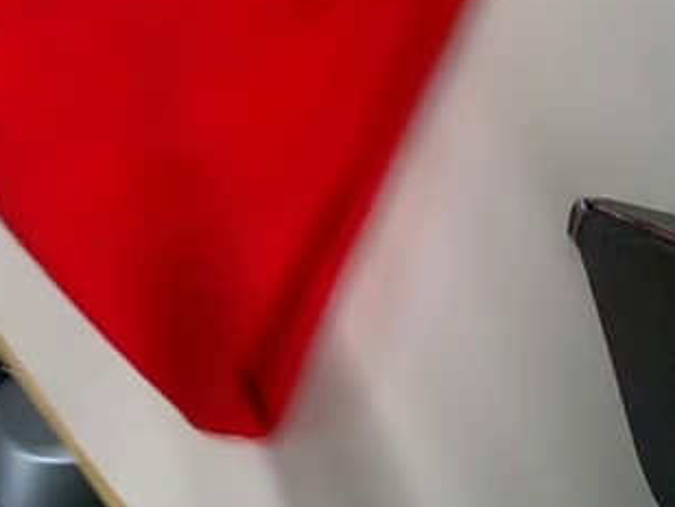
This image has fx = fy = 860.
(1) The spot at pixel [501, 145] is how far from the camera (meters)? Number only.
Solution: 0.121
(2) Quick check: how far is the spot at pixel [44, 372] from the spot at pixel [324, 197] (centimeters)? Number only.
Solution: 10.8
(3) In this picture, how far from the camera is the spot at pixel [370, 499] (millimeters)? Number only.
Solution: 141
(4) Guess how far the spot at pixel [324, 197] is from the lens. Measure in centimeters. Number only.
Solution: 13.9
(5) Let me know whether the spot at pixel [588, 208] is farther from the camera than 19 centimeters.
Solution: No.
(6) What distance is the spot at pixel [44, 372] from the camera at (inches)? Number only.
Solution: 8.3
